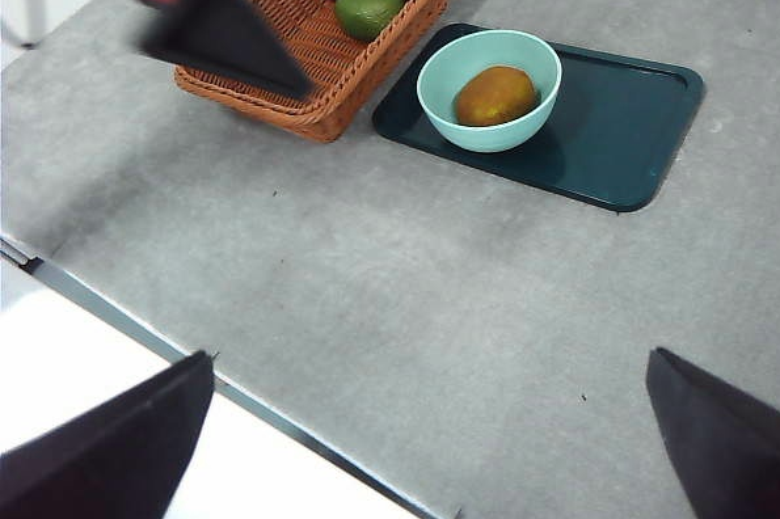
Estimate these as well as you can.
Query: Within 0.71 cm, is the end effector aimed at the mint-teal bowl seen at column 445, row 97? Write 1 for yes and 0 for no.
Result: 0
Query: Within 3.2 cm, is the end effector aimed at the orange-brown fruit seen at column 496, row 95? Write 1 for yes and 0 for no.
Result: 0
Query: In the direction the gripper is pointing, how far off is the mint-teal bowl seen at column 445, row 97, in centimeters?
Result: 43 cm
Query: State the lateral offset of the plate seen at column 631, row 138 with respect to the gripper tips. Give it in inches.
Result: Right 7 in
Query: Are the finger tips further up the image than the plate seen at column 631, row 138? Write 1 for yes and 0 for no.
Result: 0
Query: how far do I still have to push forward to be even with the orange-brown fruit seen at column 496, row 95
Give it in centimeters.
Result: 39 cm
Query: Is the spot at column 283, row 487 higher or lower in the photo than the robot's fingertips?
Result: Lower
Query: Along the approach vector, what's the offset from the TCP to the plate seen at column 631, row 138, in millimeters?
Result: 383 mm
